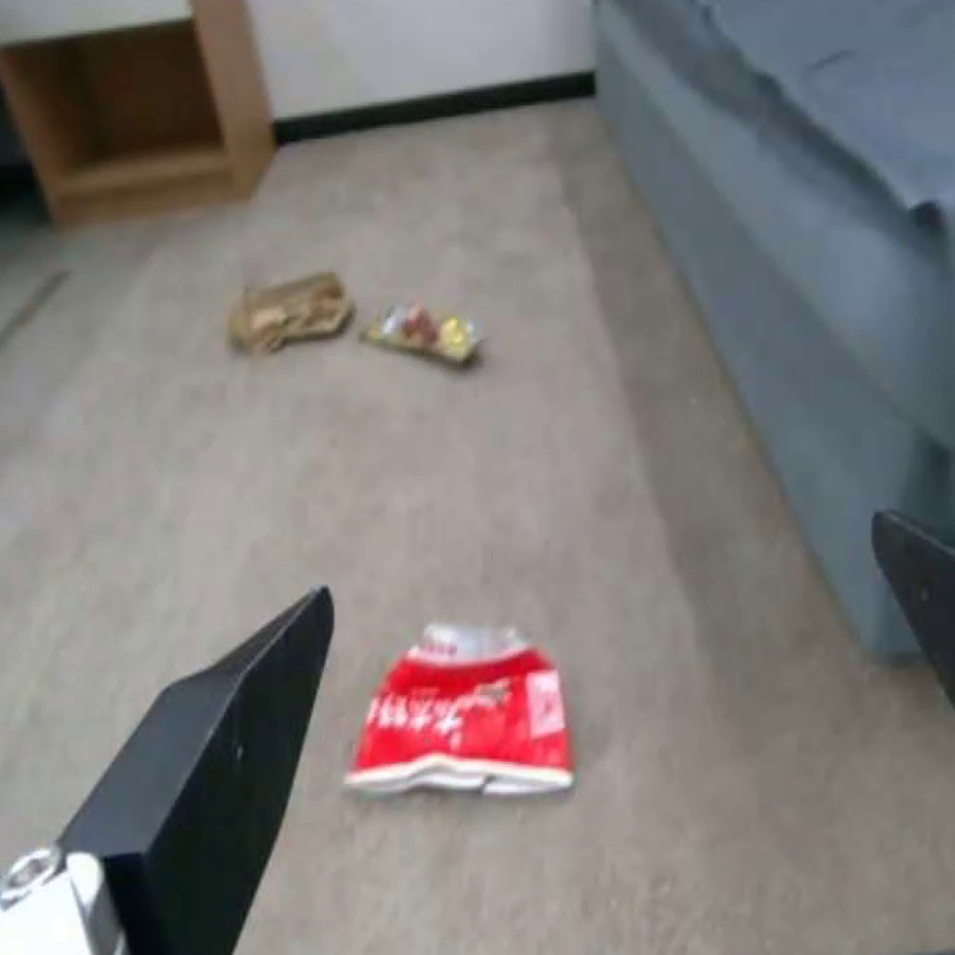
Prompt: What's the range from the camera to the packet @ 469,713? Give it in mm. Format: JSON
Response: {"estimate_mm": 525}

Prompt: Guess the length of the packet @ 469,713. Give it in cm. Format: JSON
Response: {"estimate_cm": 15.2}

